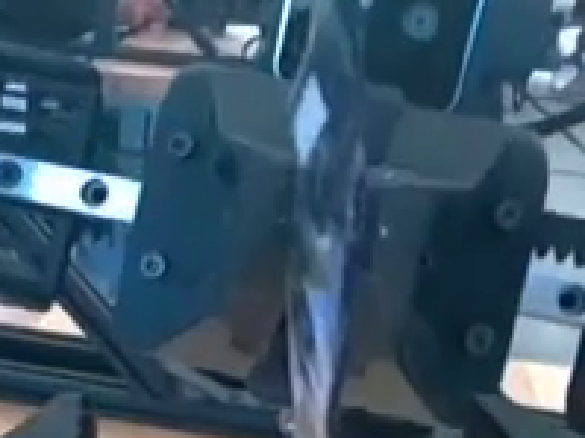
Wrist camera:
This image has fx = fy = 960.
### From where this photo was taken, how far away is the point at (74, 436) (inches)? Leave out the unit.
3.6

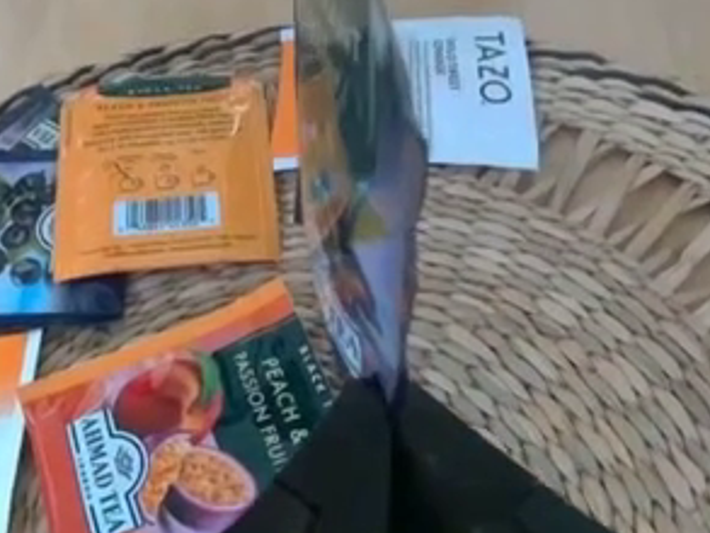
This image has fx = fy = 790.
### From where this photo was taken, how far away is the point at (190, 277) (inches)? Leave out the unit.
8.8

